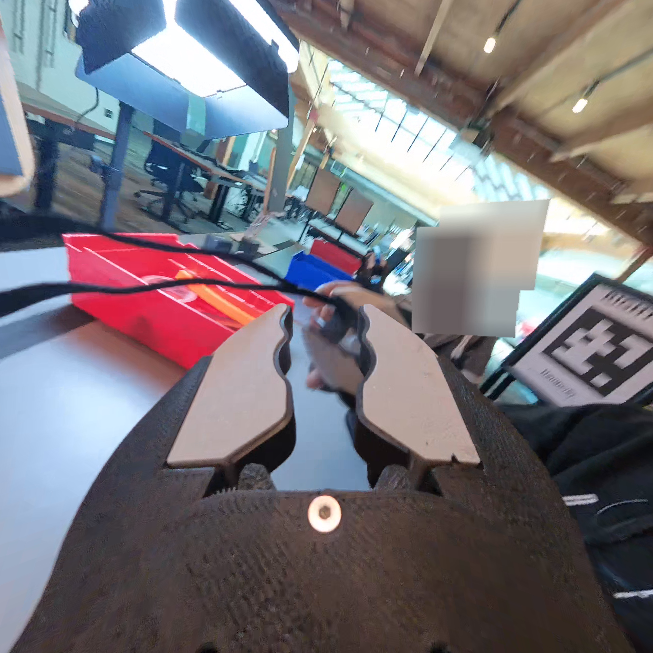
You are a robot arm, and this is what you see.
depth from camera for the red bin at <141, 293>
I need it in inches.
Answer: approx. 14.3 inches
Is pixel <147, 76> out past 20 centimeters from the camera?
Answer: yes
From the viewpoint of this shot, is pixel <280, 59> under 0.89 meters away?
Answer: yes
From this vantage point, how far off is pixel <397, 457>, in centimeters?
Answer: approx. 6.6 centimeters
